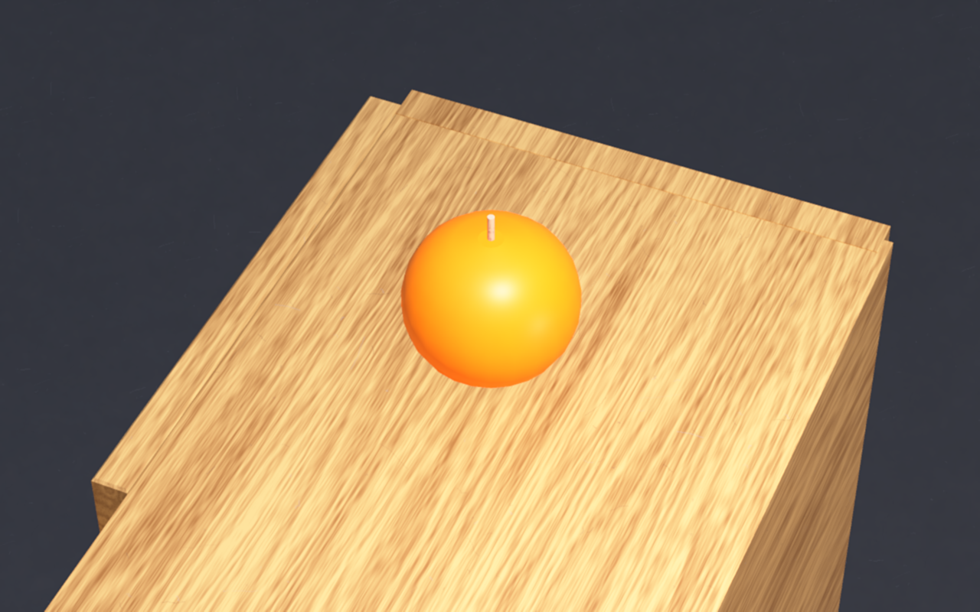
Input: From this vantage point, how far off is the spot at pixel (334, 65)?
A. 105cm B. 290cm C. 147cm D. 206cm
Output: B
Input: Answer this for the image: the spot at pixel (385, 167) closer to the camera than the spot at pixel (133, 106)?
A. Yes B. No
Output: A
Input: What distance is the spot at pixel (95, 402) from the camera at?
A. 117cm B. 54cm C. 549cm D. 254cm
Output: D
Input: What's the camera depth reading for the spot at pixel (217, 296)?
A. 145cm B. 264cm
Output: B
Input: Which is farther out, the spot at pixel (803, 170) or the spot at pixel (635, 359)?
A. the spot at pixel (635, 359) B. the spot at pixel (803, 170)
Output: B
